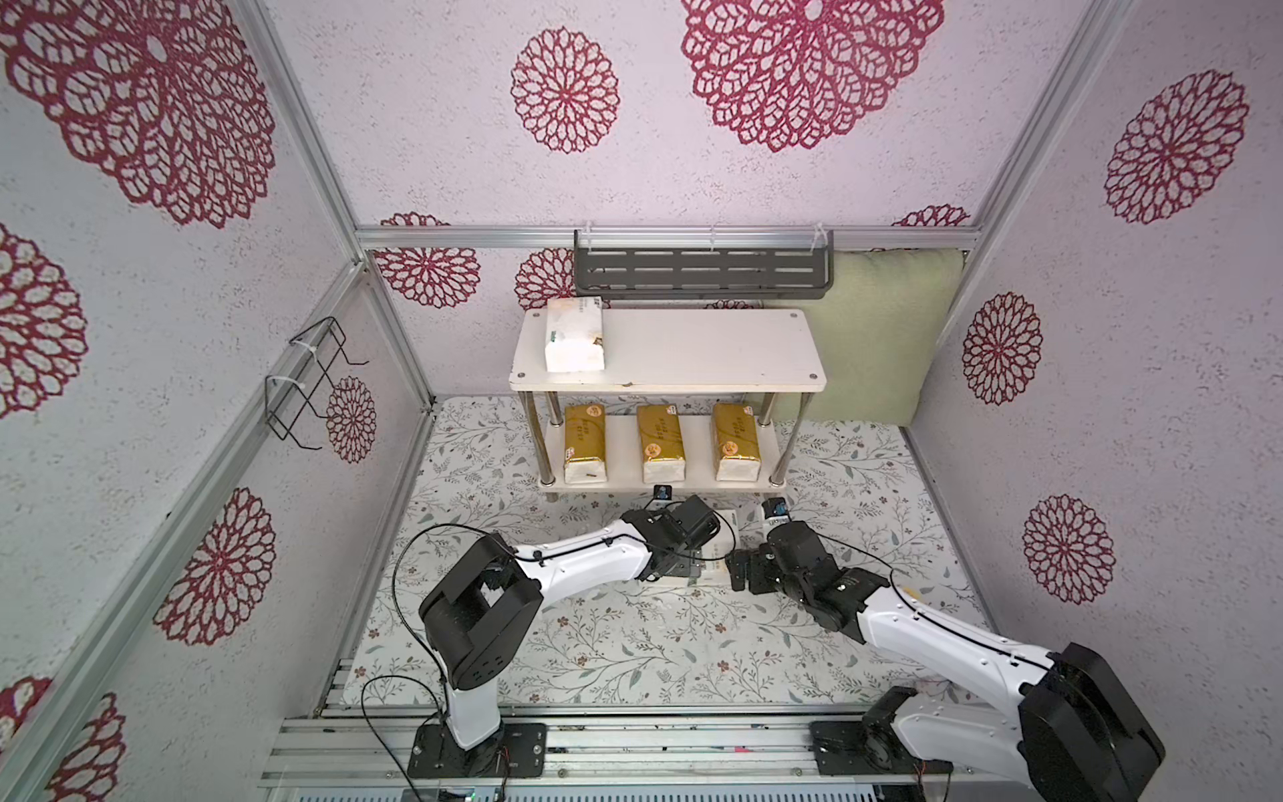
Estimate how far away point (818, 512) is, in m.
1.034
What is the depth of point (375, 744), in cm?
76.2
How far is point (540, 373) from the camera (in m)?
0.787
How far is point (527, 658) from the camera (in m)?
0.847
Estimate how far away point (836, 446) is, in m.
1.145
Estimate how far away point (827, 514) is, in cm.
103.1
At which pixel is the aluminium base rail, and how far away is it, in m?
(670, 754), 0.765 m
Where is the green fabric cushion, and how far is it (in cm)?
(875, 329), 99.1 cm
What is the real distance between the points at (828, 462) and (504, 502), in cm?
72.0
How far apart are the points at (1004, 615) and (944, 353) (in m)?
0.552
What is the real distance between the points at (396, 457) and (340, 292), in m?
0.406
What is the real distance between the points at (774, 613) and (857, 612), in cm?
32.6
